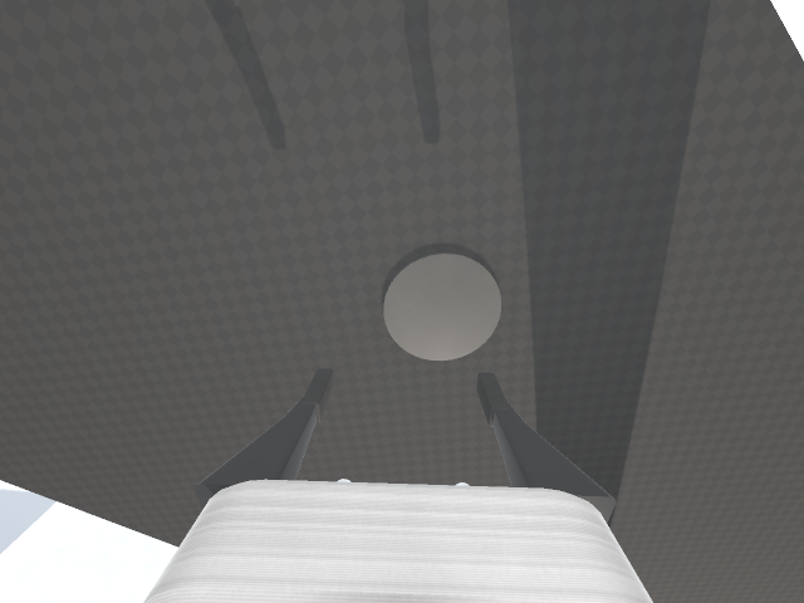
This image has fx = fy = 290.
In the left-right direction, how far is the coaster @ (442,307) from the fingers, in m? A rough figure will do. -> 0.03 m right, more or less.
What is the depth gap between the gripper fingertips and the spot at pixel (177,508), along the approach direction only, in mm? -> That'd be 72 mm.
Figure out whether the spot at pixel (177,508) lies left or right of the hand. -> Left, as far as I can tell.
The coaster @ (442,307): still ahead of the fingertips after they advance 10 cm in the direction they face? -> No.
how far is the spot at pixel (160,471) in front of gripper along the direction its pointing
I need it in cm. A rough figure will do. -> 7 cm or so.
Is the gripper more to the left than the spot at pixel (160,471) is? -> No.
